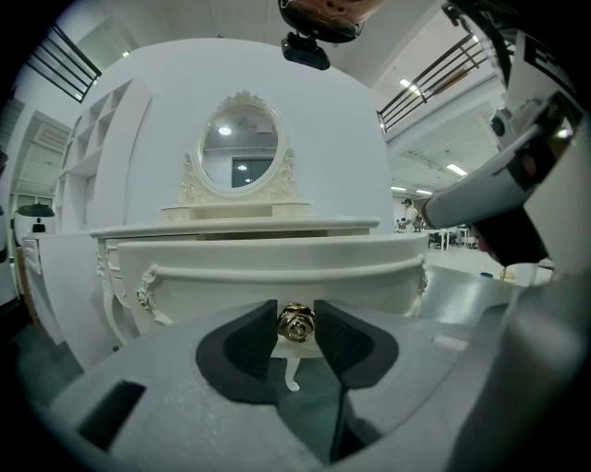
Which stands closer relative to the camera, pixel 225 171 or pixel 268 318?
pixel 268 318

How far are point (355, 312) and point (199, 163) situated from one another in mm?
916

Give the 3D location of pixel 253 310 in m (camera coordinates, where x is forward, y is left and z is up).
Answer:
(0.089, 0.031, -0.053)

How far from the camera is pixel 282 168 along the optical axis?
0.716 meters

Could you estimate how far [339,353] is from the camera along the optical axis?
0.077 m

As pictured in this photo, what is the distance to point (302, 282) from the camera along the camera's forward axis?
12.0cm

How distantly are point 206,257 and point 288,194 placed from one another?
657mm

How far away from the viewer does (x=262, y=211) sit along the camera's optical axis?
626mm

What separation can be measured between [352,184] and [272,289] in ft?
2.927

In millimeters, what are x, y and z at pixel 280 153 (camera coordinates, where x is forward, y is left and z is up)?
(706, 91, 454)

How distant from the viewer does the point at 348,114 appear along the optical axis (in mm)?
823

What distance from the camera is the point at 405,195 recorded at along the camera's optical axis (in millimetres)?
5263

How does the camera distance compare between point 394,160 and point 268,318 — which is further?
point 394,160

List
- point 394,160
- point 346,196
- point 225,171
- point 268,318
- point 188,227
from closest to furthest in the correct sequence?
point 268,318 → point 188,227 → point 225,171 → point 346,196 → point 394,160

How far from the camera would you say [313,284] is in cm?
12.1

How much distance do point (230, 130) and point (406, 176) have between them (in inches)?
230.72

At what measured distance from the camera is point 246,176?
72.3 centimetres

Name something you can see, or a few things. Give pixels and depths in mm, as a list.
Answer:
- gold rose-shaped knob [296, 324]: 106 mm
